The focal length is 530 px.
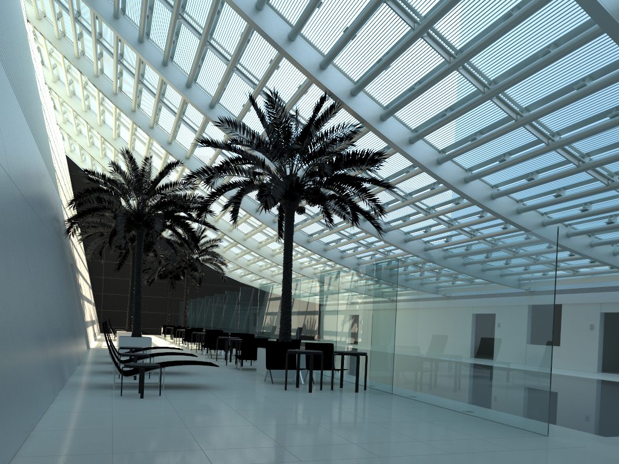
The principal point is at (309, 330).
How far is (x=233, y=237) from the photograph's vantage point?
30410mm

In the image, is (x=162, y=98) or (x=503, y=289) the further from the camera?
(x=162, y=98)

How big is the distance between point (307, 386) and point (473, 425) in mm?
4369

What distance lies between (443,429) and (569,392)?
23.9 feet

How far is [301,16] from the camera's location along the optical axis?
11.5m

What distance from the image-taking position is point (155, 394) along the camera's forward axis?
8.80m

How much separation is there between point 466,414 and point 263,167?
7744mm

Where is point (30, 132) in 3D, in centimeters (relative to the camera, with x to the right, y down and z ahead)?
(-664, -470, 1255)

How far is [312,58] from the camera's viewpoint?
12.6m

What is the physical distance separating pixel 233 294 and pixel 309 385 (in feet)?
46.8

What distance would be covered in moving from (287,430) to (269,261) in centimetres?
2934

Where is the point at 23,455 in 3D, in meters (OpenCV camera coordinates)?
(-2.51, 1.11, 4.63)

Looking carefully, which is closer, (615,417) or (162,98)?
(615,417)

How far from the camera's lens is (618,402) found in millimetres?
10945

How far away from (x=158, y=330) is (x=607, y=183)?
1372 inches

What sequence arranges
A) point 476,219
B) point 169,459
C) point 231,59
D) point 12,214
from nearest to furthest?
point 169,459
point 12,214
point 231,59
point 476,219

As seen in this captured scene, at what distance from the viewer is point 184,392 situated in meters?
9.18

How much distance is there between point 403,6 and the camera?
10.0 meters

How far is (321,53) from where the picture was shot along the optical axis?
12752 mm

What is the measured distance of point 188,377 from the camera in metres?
11.5

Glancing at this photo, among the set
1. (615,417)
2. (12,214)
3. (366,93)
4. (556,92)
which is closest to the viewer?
(12,214)

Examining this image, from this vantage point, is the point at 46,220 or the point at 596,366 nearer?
the point at 46,220

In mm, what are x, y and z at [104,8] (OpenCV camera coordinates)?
(-6438, -10083, 16532)
